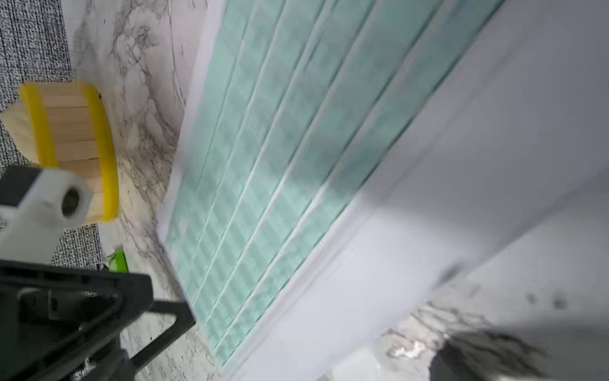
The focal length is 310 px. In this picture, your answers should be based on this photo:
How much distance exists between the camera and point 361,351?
112mm

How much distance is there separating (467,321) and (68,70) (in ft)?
1.98

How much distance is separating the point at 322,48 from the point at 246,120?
0.05 m

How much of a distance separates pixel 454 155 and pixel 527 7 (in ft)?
0.10

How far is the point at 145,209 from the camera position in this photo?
291 millimetres

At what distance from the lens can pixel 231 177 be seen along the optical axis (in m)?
0.15

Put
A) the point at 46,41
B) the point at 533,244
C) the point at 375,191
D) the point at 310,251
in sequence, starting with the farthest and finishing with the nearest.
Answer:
the point at 46,41 > the point at 310,251 > the point at 375,191 > the point at 533,244

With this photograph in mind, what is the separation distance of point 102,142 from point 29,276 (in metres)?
0.22

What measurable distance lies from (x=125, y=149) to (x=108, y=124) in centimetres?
5.5

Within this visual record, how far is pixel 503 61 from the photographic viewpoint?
2.67 inches

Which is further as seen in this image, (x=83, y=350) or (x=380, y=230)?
(x=83, y=350)

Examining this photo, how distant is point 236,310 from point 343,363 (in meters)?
0.08

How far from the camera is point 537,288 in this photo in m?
0.07

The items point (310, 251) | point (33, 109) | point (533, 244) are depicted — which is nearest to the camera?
point (533, 244)

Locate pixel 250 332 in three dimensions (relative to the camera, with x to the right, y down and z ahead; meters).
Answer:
(-0.029, 0.071, 0.167)

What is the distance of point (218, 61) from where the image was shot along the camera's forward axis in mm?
145

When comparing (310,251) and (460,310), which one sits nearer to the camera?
(460,310)

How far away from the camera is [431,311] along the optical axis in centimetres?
8.9

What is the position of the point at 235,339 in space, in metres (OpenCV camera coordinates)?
(-0.041, 0.081, 0.181)

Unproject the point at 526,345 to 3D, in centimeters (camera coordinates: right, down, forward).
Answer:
(4.9, 3.2, 7.2)

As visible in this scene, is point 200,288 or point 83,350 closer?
point 83,350

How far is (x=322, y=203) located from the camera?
0.11m

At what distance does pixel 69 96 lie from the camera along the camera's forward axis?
31.8 cm
